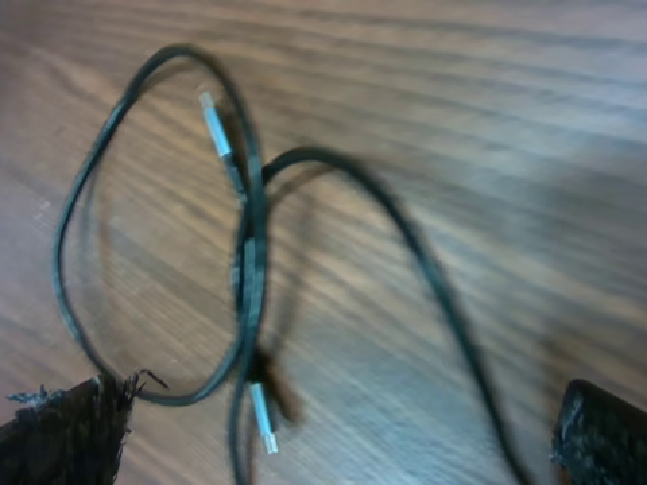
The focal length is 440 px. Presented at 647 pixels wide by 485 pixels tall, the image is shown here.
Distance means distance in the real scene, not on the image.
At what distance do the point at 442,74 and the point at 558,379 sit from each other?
0.348 ft

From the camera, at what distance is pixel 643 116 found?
11.7 centimetres

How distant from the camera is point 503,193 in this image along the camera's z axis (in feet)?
0.45

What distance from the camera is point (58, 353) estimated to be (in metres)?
0.28

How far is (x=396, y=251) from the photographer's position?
0.16 meters

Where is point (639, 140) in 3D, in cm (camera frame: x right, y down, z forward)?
(9.0, -2.9, 11.8)

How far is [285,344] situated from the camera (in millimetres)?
187

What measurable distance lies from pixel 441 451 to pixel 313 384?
0.06 meters

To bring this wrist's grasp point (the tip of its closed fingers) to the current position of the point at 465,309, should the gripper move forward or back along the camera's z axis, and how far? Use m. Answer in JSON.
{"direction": "forward", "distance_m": 0.052}

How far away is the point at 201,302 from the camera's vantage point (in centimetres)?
21.0

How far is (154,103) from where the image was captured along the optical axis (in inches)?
8.51

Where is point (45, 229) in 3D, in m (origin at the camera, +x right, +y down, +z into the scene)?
(-0.168, -0.008, 0.273)

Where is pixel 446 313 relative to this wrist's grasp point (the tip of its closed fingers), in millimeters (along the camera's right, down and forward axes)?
(37, -10, 55)

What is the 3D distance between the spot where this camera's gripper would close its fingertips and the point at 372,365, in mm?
74

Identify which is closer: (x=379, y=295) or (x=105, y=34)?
(x=379, y=295)

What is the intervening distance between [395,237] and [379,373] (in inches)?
2.06

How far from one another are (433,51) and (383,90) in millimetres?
21

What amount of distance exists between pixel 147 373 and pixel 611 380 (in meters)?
0.21

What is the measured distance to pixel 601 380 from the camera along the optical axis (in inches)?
5.00

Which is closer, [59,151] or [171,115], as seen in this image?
[171,115]

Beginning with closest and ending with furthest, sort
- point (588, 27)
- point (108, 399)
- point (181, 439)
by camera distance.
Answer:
point (108, 399)
point (588, 27)
point (181, 439)

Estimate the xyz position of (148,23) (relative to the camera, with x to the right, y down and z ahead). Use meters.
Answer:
(-0.084, -0.106, 0.214)

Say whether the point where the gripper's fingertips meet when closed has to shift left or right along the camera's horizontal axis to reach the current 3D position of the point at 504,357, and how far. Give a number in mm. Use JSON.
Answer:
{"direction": "right", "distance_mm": 54}

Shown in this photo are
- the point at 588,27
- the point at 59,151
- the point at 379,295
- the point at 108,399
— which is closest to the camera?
the point at 108,399

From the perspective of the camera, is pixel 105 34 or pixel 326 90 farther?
pixel 105 34

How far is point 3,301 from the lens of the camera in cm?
30.5

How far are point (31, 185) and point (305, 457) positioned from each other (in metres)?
0.23
